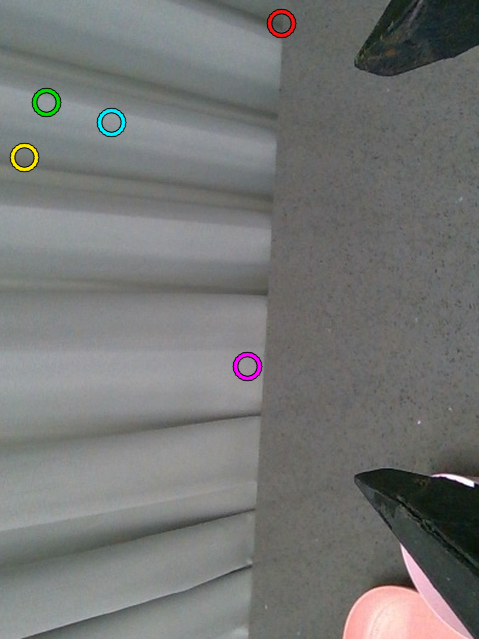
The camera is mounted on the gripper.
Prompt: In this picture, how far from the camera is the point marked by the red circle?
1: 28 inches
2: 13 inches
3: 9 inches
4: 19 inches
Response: 1

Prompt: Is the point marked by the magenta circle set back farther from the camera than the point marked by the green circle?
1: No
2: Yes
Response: 2

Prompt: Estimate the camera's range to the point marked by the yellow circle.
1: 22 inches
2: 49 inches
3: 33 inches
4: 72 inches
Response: 1

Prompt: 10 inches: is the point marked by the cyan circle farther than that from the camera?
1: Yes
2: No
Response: 1

